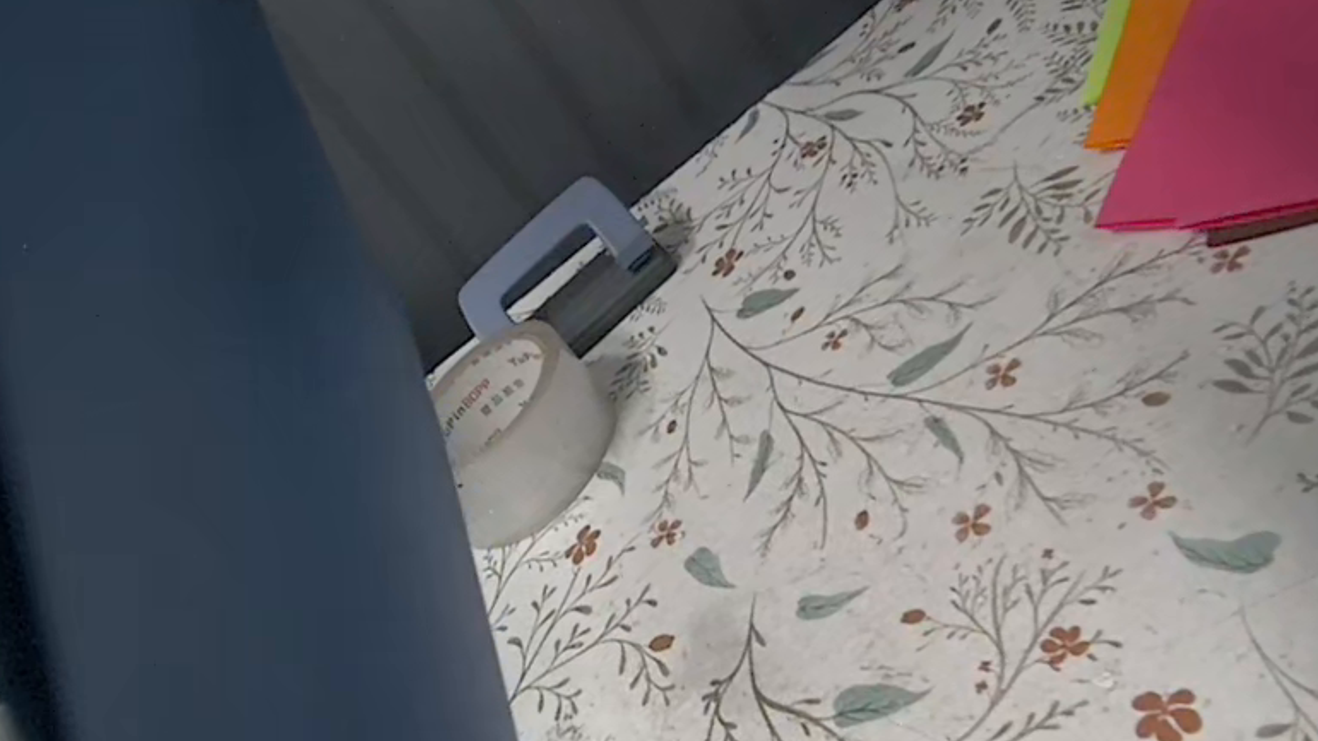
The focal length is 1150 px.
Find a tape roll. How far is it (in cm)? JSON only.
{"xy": [522, 408], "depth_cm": 51.6}
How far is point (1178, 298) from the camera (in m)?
0.374
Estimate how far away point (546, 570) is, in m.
0.504
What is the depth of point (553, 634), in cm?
47.4
